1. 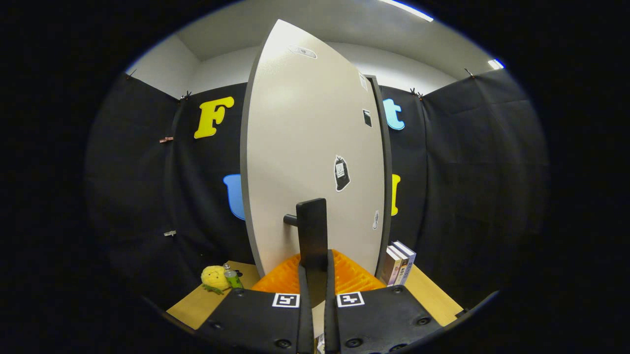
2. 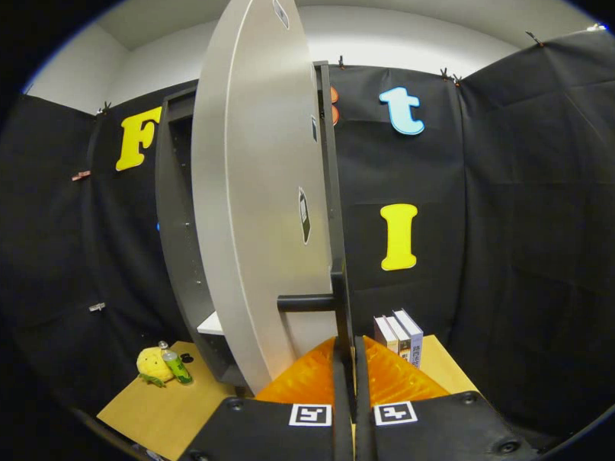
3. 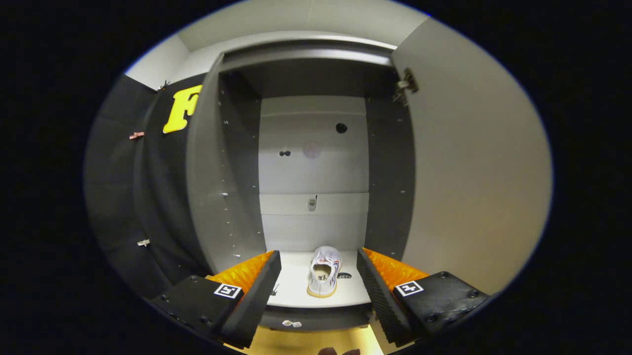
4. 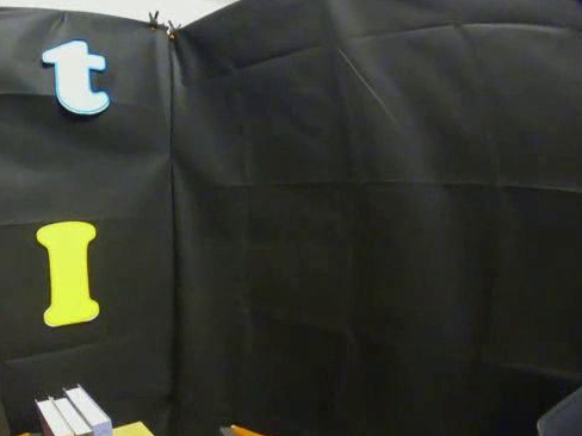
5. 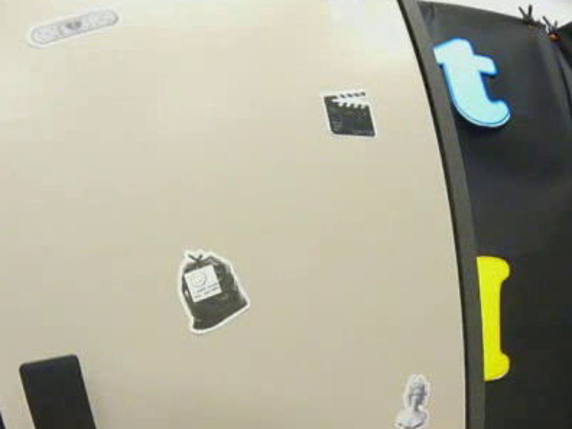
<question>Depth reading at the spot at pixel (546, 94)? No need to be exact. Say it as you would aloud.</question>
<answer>Ninety-nine centimetres.</answer>
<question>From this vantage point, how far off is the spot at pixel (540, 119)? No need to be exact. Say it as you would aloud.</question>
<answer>Ninety-eight centimetres.</answer>
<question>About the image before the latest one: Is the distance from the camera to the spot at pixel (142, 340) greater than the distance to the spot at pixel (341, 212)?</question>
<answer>Yes.</answer>
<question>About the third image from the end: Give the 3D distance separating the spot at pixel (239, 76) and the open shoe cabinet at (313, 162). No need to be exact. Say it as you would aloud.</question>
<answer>Thirty-four centimetres.</answer>
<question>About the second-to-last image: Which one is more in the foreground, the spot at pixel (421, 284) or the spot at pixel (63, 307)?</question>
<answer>The spot at pixel (421, 284).</answer>
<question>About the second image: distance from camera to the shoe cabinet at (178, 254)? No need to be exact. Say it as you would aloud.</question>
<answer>Fifty centimetres.</answer>
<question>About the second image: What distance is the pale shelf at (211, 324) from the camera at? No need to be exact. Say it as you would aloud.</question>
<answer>Fifty-three centimetres.</answer>
